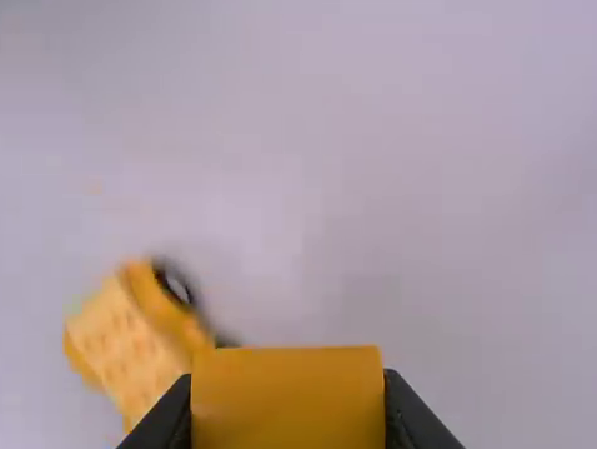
the yellow block at 289,420 / the spot at pixel 51,25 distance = 262 millimetres
camera depth of the spot at pixel 210,108 = 250 millimetres
less depth (the yellow block at 289,420 vs the spot at pixel 106,221) = the yellow block at 289,420
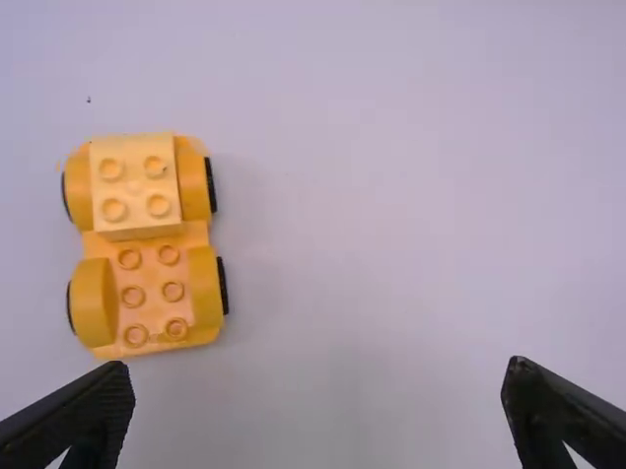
the light yellow block at 135,185 / the spot at pixel 11,210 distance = 73 millimetres
camera depth of the light yellow block at 135,185 = 149 millimetres
less depth (the spot at pixel 264,147 vs the spot at pixel 55,207) = the spot at pixel 55,207
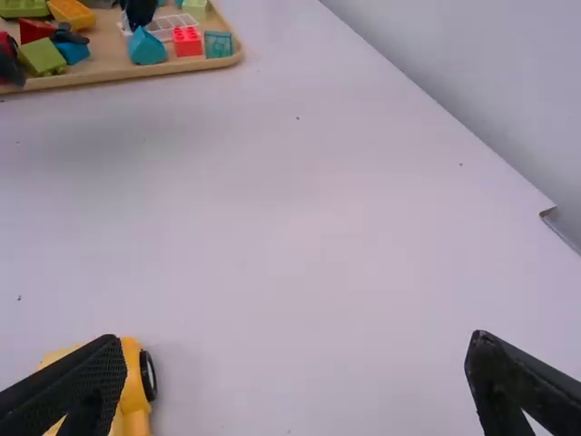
the brown tray at 107,54 / the spot at pixel 237,210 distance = 294 millimetres
camera depth of the brown tray at 107,54 = 426 millimetres
less depth (the spot at pixel 324,153 vs the spot at pixel 235,17) = the spot at pixel 324,153
